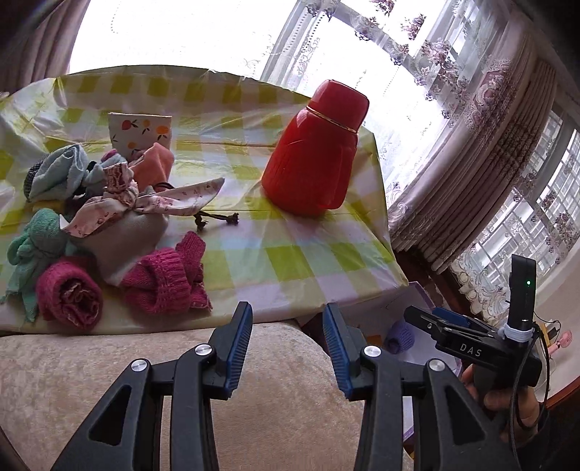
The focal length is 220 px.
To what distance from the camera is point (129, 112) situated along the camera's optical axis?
0.371 metres

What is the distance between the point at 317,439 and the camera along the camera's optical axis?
106 mm

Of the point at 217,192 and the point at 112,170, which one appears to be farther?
the point at 217,192

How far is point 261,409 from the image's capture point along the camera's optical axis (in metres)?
0.117

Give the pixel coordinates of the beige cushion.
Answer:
[109,362]

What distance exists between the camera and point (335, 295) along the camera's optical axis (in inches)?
11.22

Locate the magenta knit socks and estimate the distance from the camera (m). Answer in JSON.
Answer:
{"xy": [163, 279], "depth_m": 0.164}

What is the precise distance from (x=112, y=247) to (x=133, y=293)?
2.14 inches

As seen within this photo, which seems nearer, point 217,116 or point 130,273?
point 130,273

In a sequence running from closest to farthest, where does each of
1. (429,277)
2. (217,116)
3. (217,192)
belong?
1. (217,192)
2. (217,116)
3. (429,277)

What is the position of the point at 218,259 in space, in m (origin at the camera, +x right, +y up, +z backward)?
(-0.078, -0.012, -0.254)

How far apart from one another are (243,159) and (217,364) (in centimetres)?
44.9

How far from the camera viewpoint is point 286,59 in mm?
537

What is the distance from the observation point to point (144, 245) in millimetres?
196

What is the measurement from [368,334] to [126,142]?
57.8 centimetres

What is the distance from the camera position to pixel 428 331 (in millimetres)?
170

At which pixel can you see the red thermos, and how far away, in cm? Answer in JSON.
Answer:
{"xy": [312, 159], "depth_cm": 30.4}

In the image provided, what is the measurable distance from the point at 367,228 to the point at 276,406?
14.99 inches

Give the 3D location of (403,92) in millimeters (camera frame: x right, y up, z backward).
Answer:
(525, 694, -704)

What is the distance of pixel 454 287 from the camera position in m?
1.562
